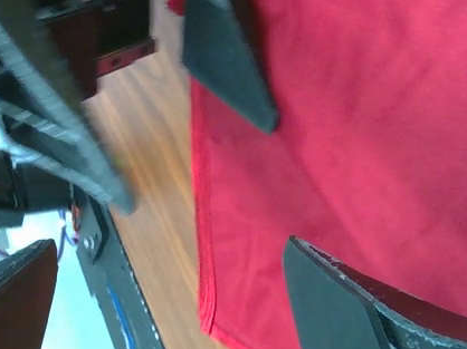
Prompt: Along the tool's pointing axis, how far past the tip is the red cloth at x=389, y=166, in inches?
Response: approx. 1.6 inches

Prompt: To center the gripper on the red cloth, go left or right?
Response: right

